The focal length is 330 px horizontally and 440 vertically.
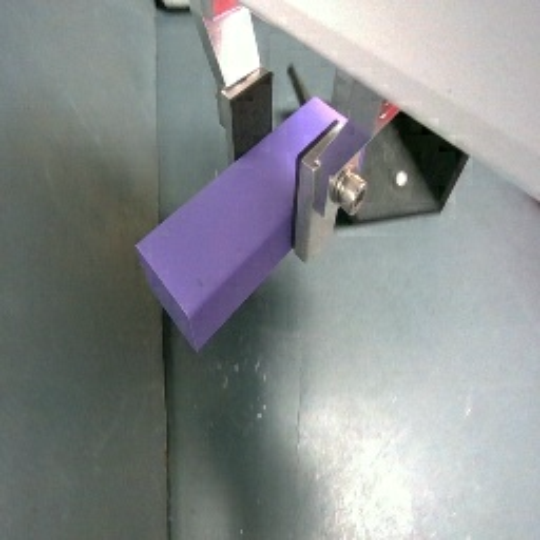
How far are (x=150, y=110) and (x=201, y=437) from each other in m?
0.214

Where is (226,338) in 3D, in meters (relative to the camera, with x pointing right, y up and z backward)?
(-0.023, -0.032, -0.206)

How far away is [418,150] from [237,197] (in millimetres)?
209

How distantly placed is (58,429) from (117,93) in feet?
0.659

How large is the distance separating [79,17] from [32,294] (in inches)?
8.00

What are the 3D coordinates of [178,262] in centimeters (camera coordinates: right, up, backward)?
(-3.2, 0.2, -12.4)

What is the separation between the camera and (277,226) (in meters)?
0.134

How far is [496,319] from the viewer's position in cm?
22.6

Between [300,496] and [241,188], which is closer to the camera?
[241,188]

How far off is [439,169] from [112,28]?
11.71 inches

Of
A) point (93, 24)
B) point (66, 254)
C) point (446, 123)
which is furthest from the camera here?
point (93, 24)

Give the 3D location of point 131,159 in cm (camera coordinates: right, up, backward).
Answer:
(-9.6, 6.0, -23.7)

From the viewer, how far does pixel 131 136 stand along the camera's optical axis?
0.816 ft

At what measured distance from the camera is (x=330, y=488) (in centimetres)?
16.9

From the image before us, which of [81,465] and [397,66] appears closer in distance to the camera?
[397,66]

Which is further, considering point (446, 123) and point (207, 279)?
point (207, 279)

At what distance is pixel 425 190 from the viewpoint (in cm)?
27.1

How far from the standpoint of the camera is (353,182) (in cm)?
11.8

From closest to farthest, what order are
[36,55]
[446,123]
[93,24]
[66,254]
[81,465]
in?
[446,123]
[81,465]
[66,254]
[36,55]
[93,24]

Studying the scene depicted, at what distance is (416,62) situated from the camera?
0.062 m

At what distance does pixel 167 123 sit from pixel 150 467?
231mm

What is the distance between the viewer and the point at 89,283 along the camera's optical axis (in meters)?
0.168

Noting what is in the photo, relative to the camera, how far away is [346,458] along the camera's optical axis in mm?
177
